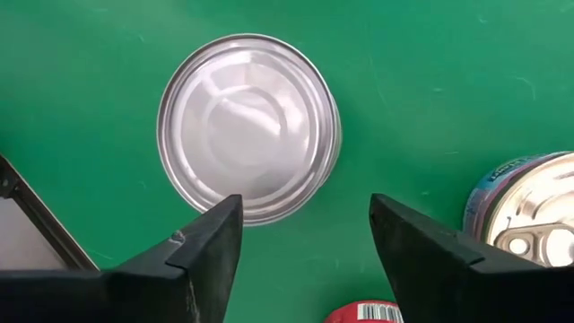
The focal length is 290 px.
**Question:** Please estimate the fingertips' distance from the plain silver tin near (248, 127). A rough figure will do. Tell me briefly.
**Answer:** About 45 mm.

**Question:** Please estimate the fingertips' distance from the teal-sided tin near (526, 208). A rough figure will do. Tell me briefly.
**Answer:** The teal-sided tin near (526, 208) is 91 mm away.

